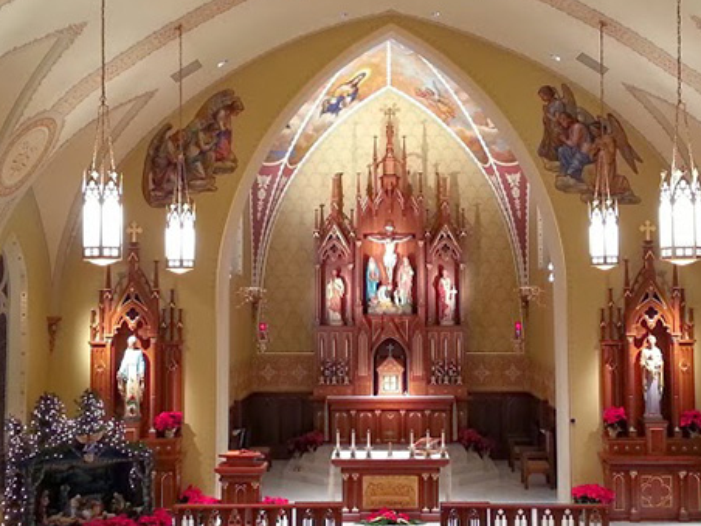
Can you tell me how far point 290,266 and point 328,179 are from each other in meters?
2.21

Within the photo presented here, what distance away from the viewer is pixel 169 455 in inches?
797

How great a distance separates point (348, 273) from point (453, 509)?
9.54m

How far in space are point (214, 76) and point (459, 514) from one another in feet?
27.8

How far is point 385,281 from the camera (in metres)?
26.3

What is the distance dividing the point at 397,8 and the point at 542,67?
275cm

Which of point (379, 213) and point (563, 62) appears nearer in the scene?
point (563, 62)

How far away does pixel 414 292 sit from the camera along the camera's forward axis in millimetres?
26387

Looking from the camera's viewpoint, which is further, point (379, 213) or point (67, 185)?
point (379, 213)

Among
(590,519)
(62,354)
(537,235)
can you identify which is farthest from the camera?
(537,235)

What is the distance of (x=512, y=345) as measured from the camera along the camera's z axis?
27.2 meters

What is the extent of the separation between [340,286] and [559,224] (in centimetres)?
715

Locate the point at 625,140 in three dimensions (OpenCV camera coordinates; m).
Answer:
(4.84, -2.16, 20.47)

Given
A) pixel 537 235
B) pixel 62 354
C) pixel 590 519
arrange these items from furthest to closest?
pixel 537 235 → pixel 62 354 → pixel 590 519

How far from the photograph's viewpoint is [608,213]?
15.2 meters

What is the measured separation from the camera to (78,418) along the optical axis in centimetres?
1853

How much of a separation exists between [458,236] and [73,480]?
36.6ft

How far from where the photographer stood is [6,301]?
1960cm

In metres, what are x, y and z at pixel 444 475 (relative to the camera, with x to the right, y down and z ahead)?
(1.81, 4.09, 22.50)

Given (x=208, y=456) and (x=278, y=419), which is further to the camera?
(x=278, y=419)

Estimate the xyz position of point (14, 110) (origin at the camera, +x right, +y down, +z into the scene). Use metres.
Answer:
(-4.31, -1.95, 15.20)

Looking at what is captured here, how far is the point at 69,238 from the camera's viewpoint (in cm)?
2077

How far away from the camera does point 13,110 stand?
49.9 ft
